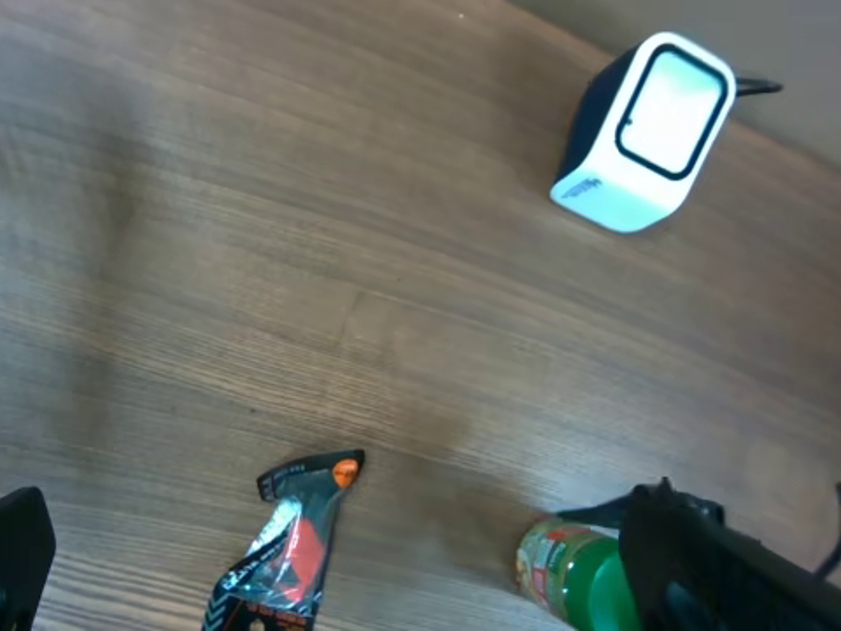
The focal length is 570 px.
The side offset from the fingertips to the bottle at (575, 565) works out to 15.0cm right.
The lateral and vertical move bringing the gripper in line with the scanner at (645, 130) is 22.5cm right and 1.3cm up.
Going by the hand-eye camera, the hand must shift toward the bottle at (575, 565) down.
Moving straight along its axis, the tool tip reaches the level of the scanner at (645, 130) after 36.4cm.
Measured along the approach axis, the fingertips are short of the bottle at (575, 565) by 18.2cm.
